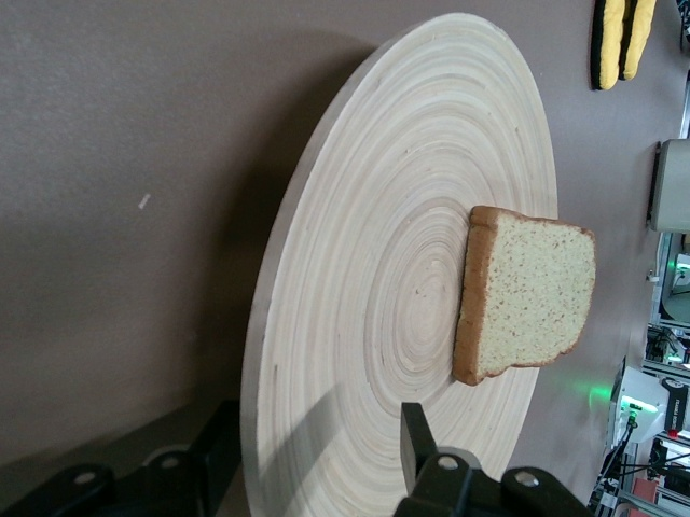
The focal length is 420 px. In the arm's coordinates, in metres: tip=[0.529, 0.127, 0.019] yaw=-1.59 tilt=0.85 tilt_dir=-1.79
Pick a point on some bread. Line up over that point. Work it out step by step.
Bread: at (528, 280)
Spot straight below the gripper: (318, 418)
Gap right in the image ≈ 0.187 m
Gap up in the image ≈ 0.019 m
Image right, in the arm's axes = (cos(yaw), sin(yaw)) = (cos(-1.59), sin(-1.59)) = (-0.019, -1.000)
Image up, in the arm's axes = (-sin(yaw), cos(yaw)) = (1.000, -0.019)
Move = gap right * image right + gap up * image up = 0.187 * (-0.019, -1.000) + 0.019 * (1.000, -0.019) = (0.015, -0.187) m
New position = tip + move = (0.529, 0.127) + (0.015, -0.187) = (0.544, -0.060) m
Length of the move = sqrt(0.015^2 + (-0.187)^2) = 0.188 m
Lined up before moving (within 0.02 m)? 0.188 >= 0.02, so no
